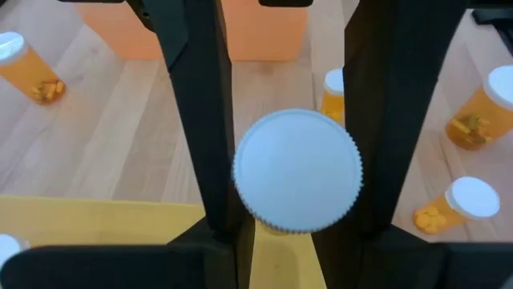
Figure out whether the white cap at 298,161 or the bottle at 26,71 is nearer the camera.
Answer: white cap
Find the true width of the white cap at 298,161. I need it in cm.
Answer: 2.5
